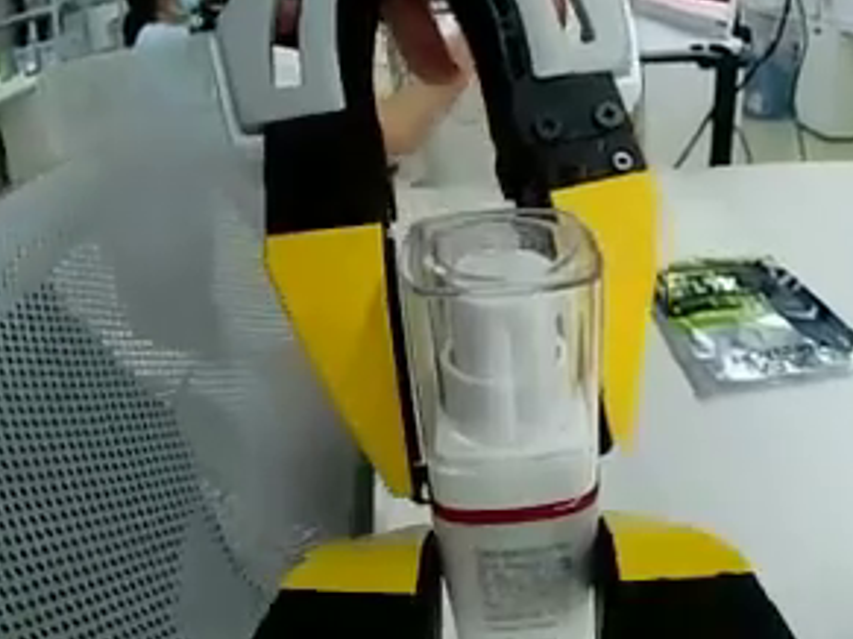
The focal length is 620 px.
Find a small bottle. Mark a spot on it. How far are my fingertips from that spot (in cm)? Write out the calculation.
Where the fingertips would meet: at (569, 508), depth ≈ 12.8 cm
Small bottle: at (505, 279), depth ≈ 8.5 cm
Forward = object depth − fingertip depth = 8.5 − 12.8 = -4.3 cm
Right of the fingertips ≈ -1.3 cm
Down from the fingertips ≈ -5.2 cm
Total distance = √(forward² + right² + down²) = √((-4.3)² + (-1.3)² + (-5.2)²) = 6.9 cm
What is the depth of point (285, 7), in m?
0.116
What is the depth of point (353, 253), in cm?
10.0
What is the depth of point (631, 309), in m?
0.109
